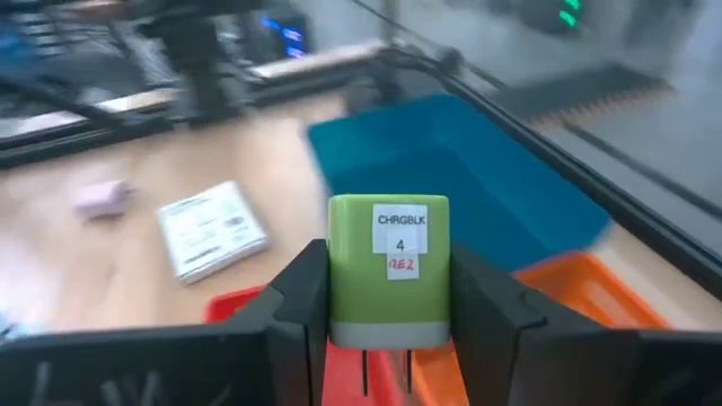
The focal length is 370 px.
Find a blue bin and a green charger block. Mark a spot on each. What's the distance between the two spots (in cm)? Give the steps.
Blue bin: at (417, 147), depth ~ 47.0 cm
Green charger block: at (387, 227), depth ~ 9.1 cm
Offset across the image ~ 10.1 cm
Depth offset = 47.0 - 9.1 = 37.9 cm
Total distance = sqrt(offset across the image**2 + depth offset**2) = sqrt(10.1**2 + 37.9**2) = 39.2 cm
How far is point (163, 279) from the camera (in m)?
0.35
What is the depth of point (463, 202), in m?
0.39
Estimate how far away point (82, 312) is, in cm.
33.1
